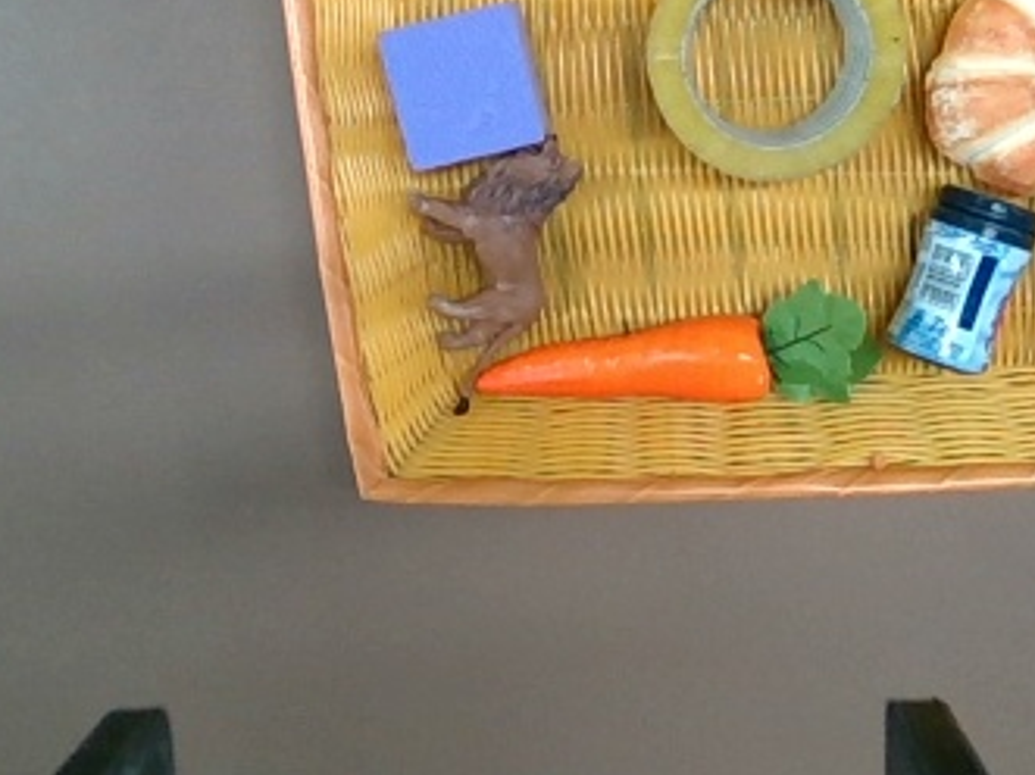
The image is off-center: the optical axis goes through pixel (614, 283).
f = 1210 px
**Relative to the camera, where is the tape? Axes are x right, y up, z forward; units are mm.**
(110, 84, 522)

